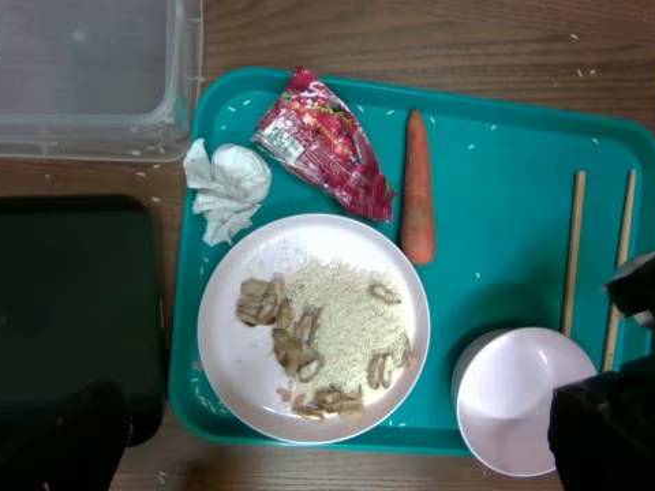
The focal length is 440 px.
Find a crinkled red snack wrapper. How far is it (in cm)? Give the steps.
Pixel: (310, 135)
Endpoints: (277, 101), (391, 199)
Apparent span = sqrt((391 - 277)^2 + (199 - 101)^2) = 150 px
Real span: about 11.8 cm
Depth = focal length * real span / apparent span = 440 * 11.8 / 150 = 34.6 cm
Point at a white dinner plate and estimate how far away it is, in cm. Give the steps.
Pixel: (326, 237)
Endpoints: (198, 329), (429, 329)
Apparent span = 429 - 198 = 231 px
Real span: about 18.7 cm
Depth = focal length * real span / apparent span = 440 * 18.7 / 231 = 35.6 cm
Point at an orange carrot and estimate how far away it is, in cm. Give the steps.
Pixel: (416, 227)
Endpoints: (418, 111), (418, 263)
Apparent span = 263 - 111 = 152 px
Real span: about 12.8 cm
Depth = focal length * real span / apparent span = 440 * 12.8 / 152 = 37.1 cm
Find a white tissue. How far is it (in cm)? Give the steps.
Pixel: (228, 182)
Endpoints: (196, 195), (271, 178)
Apparent span = sqrt((271 - 196)^2 + (195 - 178)^2) = 77 px
Real span: about 5.7 cm
Depth = focal length * real span / apparent span = 440 * 5.7 / 77 = 32.6 cm
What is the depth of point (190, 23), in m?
0.340
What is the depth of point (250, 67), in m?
0.368
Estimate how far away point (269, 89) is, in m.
0.363
